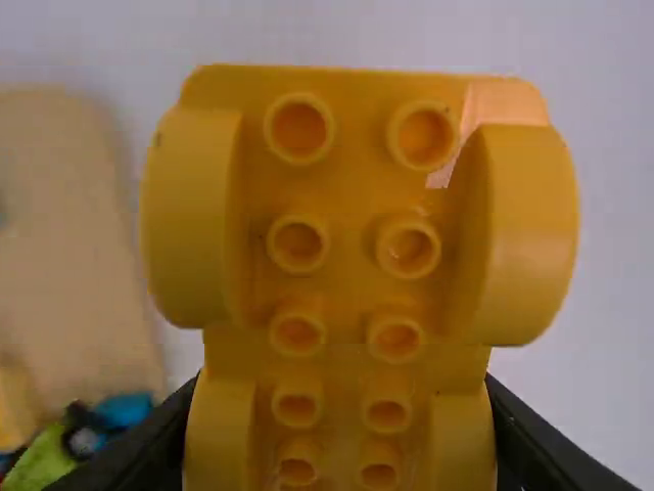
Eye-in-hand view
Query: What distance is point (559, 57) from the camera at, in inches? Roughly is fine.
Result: 8
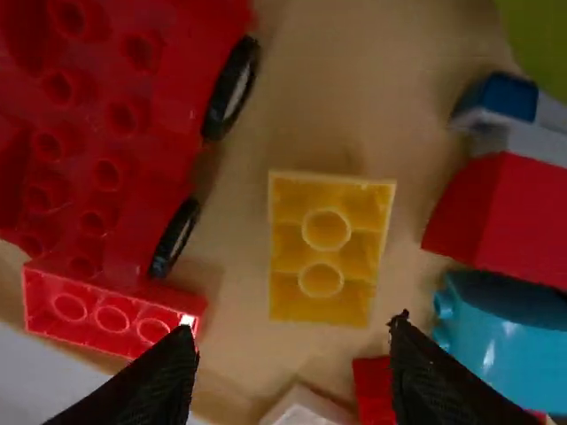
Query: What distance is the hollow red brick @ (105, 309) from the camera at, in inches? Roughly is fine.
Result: 5
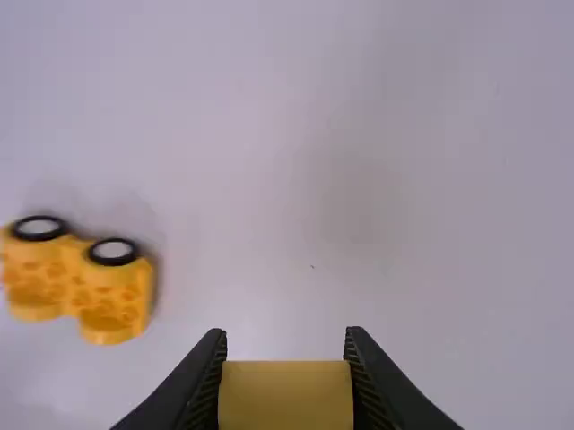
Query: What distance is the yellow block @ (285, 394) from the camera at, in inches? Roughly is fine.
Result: 3
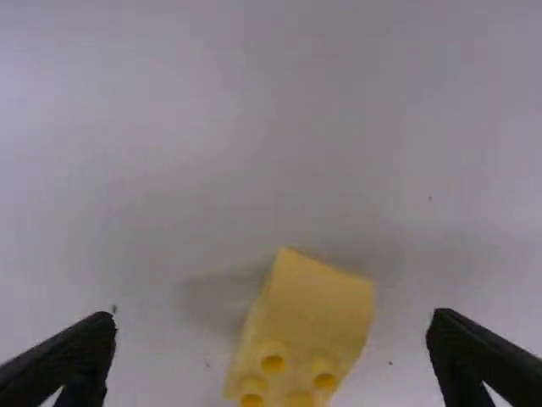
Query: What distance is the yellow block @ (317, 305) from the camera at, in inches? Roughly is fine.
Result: 4
